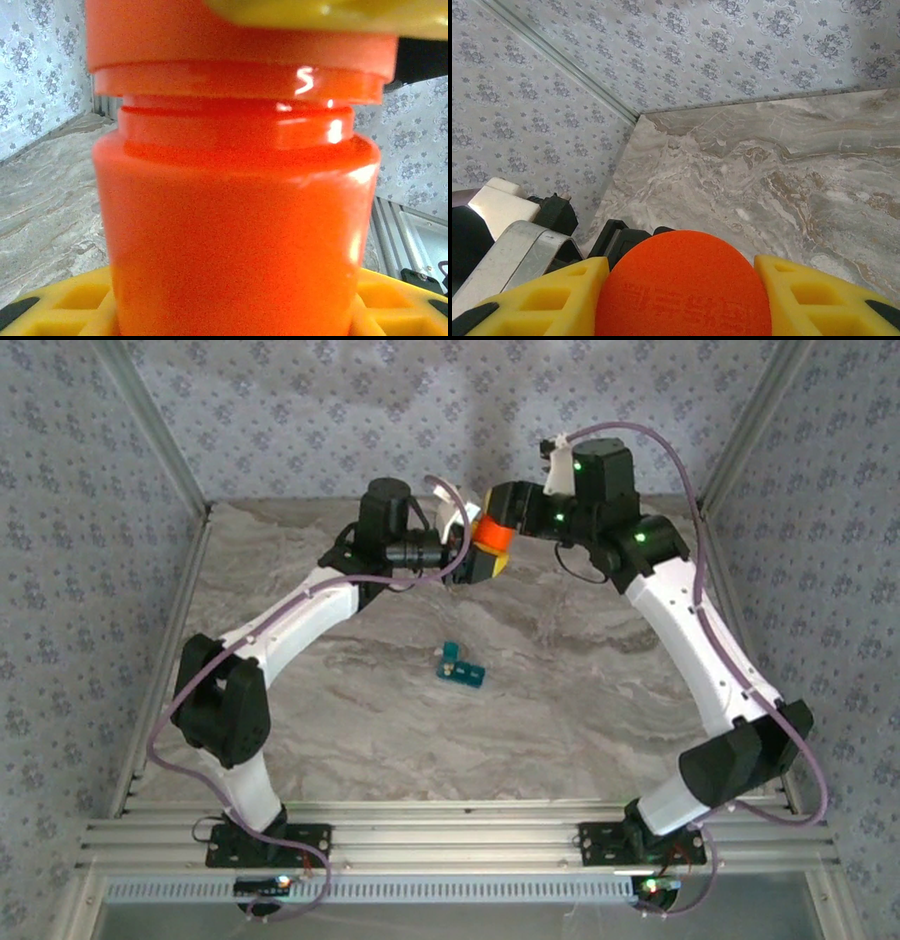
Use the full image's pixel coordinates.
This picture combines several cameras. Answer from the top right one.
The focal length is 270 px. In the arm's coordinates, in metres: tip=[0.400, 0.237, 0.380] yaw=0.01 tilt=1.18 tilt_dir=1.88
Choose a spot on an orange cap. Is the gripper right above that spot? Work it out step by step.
Orange cap: pixel (683, 286)
Going straight down, the gripper lands at: (680, 271)
Gap right in the image ≈ 0.010 m
Gap up in the image ≈ -0.008 m
Image right, in the arm's axes = (cos(yaw), sin(yaw)) = (cos(0.01), sin(0.01)) = (1.000, 0.010)
Image up, in the arm's axes = (-sin(yaw), cos(yaw)) = (-0.010, 1.000)
Move = gap right × image right + gap up × image up = 0.010 × (1.000, 0.010) + (-0.008) × (-0.010, 1.000) = (0.010, -0.008) m
Target = tip + move = (0.400, 0.237) + (0.010, -0.008) = (0.410, 0.229) m
Distance to move = √(0.010² + (-0.008)²) = 0.013 m
Lined up (within 0.02 m)? 0.013 < 0.02, so yes
